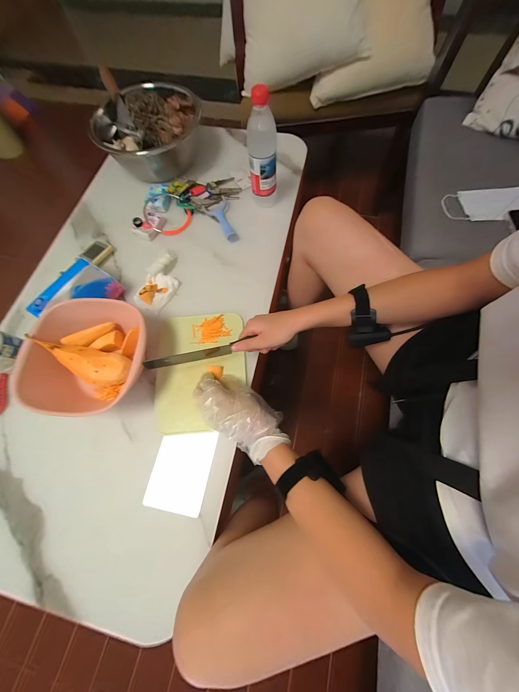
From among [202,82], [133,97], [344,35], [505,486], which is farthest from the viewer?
[202,82]

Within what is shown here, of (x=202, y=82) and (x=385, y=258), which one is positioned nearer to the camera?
(x=385, y=258)

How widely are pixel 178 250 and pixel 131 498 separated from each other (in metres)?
0.55

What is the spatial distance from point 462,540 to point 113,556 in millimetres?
506

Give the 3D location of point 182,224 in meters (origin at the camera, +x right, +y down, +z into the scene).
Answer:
(-0.206, -0.326, 0.628)

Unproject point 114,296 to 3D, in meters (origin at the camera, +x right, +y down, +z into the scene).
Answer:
(-0.329, -0.112, 0.532)

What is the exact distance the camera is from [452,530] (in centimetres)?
26.2

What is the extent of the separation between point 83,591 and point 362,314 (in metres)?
0.61

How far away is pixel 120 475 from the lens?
0.45 meters

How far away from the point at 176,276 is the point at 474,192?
2.411 ft

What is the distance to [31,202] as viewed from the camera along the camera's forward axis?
1.66 metres

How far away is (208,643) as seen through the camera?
0.26 metres

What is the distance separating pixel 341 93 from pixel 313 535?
1.15 metres

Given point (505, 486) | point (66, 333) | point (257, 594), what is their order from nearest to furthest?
point (505, 486)
point (257, 594)
point (66, 333)

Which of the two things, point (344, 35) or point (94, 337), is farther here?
point (344, 35)

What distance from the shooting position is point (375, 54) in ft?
2.19

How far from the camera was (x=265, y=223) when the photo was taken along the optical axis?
0.63m

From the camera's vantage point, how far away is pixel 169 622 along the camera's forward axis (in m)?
0.36

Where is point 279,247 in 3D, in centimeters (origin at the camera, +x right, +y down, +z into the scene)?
(5.3, -26.6, 63.0)

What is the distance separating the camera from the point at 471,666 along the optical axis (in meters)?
0.15

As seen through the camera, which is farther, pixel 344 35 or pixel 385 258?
pixel 344 35

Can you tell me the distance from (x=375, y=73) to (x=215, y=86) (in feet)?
3.54

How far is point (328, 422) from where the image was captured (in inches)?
30.90
